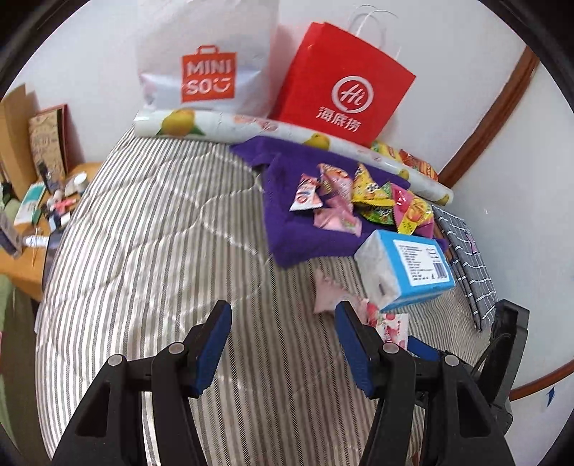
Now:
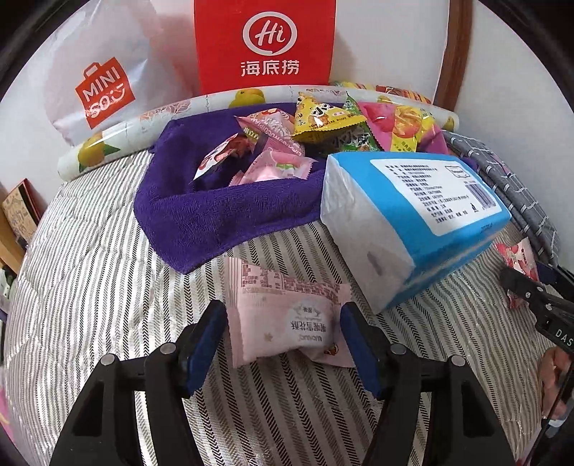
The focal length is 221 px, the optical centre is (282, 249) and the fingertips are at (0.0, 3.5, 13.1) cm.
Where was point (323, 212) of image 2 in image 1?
[358, 253]
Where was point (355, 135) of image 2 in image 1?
[383, 208]
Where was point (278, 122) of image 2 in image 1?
[347, 188]
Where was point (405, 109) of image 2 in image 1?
[418, 202]
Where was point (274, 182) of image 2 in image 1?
[344, 234]
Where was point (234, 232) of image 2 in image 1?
[316, 252]
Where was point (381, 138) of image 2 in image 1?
[397, 215]
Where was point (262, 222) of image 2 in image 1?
[328, 250]
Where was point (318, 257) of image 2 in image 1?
[350, 276]
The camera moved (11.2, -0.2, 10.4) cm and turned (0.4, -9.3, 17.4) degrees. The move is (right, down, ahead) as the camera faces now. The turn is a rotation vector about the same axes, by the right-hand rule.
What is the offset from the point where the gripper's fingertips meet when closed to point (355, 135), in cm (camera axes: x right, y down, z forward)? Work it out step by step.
Match in image 1: (383, 208)
Lens distortion: significant, but it mostly cancels in the depth
With the camera's turn undone = (383, 208) rotated by (-0.4, 9.3, -17.4) degrees = (411, 170)
Disparity in x = 411 - 355 = 56 px
Pixels from centre = 411 - 282 = 129 px
Depth = (focal length · move right - pixels from centre · move ahead) / disparity = (221 · 11.2 - 129 · 10.4) / 56 = (2475.2 - 1341.6) / 56 = 1133.6 / 56 = 20.2 cm
Right of the camera ≈ 7.7 cm
Down from the camera ≈ -12.0 cm
Offset = (right, down, depth) - fingertips = (7.7, -12.0, 20.2) - (0.0, 3.5, 13.1) = (7.7, -15.5, 7.1) cm
Is that point where the fingertips would close? no
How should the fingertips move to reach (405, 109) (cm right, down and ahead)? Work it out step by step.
Match in image 1: (418, 202)
Lens distortion: significant, but it mostly cancels in the depth
With the camera's turn undone = (418, 202) rotated by (-0.4, 9.3, -17.4) degrees = (449, 149)
Disparity in x = 449 - 405 = 44 px
Pixels from centre = 449 - 282 = 167 px
Depth = (focal length · move right - pixels from centre · move ahead) / disparity = (221 · 11.2 - 167 · 10.4) / 44 = (2475.2 - 1736.8) / 44 = 738.4 / 44 = 16.8 cm
Right of the camera ≈ 12.7 cm
Down from the camera ≈ -14.6 cm
Offset = (right, down, depth) - fingertips = (12.7, -14.6, 16.8) - (0.0, 3.5, 13.1) = (12.7, -18.1, 3.7) cm
Is that point where the fingertips would close? no
